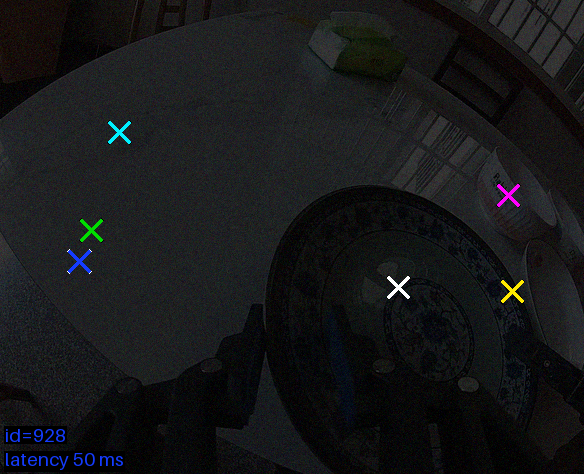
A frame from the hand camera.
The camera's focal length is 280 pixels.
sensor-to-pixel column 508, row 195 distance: 22 cm.
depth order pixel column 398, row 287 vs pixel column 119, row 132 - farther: Pixel column 119, row 132.
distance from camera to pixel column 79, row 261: 13 cm.
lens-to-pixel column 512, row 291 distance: 16 cm.
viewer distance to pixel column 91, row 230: 14 cm.
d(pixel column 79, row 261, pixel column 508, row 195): 35 cm.
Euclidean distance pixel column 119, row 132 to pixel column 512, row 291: 34 cm.
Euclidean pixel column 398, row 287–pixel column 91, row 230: 20 cm.
